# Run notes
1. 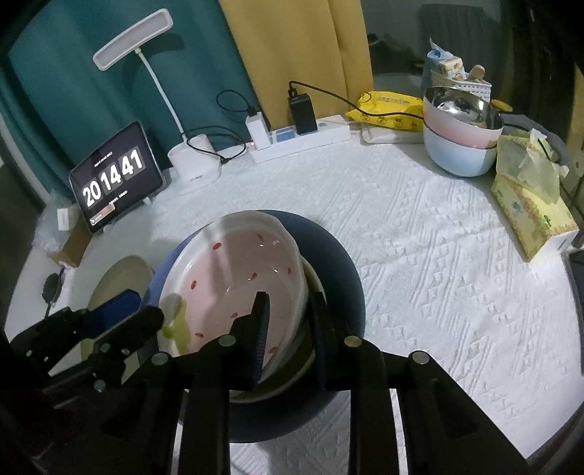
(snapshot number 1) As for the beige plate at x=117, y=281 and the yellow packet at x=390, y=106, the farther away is the yellow packet.
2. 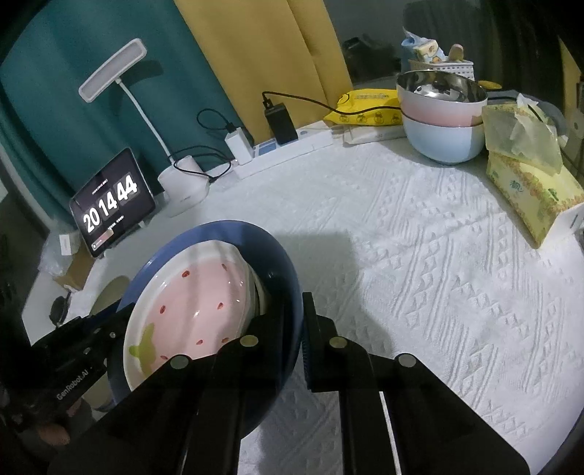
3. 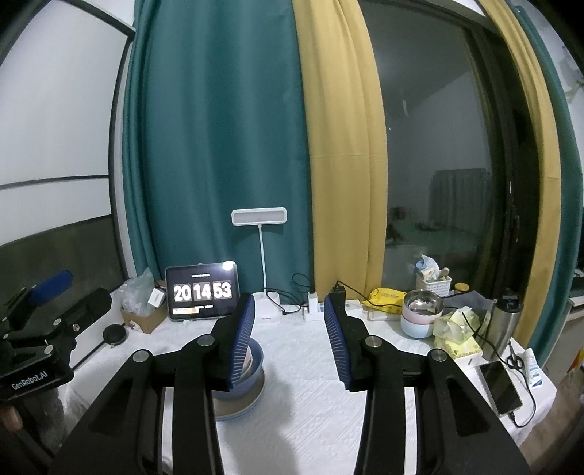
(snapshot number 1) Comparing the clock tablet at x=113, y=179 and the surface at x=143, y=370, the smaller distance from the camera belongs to the surface at x=143, y=370.
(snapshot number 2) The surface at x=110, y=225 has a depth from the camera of 40.8 cm.
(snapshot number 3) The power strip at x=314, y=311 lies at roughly 65.4 cm from the camera.
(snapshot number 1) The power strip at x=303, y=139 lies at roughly 36.4 cm from the camera.
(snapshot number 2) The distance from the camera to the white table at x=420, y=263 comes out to 16.6 cm.
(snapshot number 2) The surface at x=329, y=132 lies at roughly 35.1 cm from the camera.
